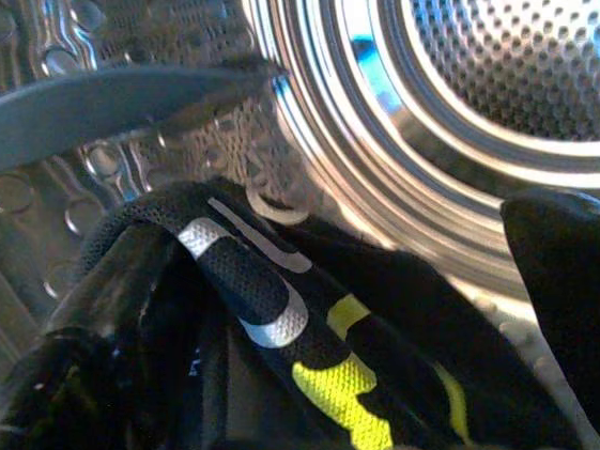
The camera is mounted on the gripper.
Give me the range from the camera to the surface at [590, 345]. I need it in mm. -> Around 77 millimetres
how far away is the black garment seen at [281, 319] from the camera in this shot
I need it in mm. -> Around 68 millimetres
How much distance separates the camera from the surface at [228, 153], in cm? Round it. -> Around 40 centimetres
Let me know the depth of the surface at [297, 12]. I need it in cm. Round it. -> Around 44 centimetres
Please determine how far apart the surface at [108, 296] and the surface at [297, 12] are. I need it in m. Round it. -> Around 0.45 metres
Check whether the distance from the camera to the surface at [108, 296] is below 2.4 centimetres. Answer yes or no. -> No
